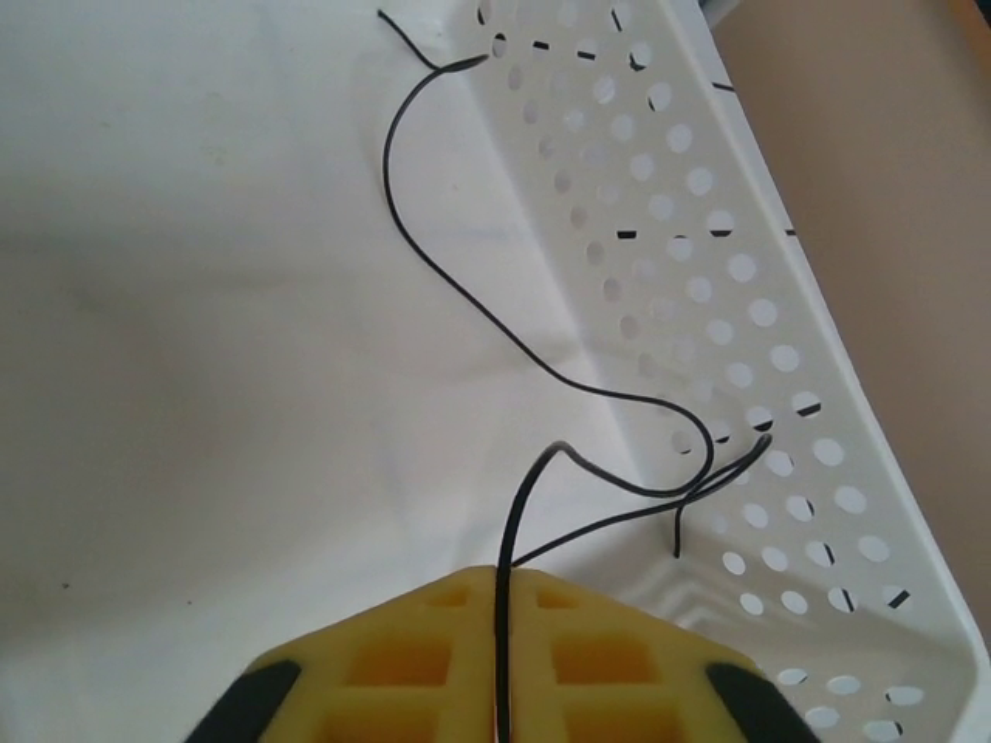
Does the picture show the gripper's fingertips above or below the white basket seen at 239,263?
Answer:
below
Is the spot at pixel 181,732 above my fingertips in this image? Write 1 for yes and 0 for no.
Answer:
0
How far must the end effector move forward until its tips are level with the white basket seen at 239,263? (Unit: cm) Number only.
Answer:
9.7
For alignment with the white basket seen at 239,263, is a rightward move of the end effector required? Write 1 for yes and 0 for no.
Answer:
0
